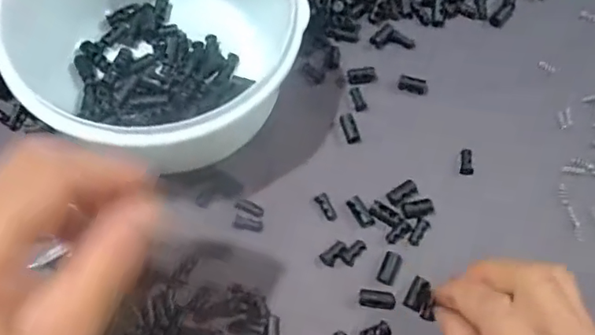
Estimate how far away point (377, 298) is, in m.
0.305
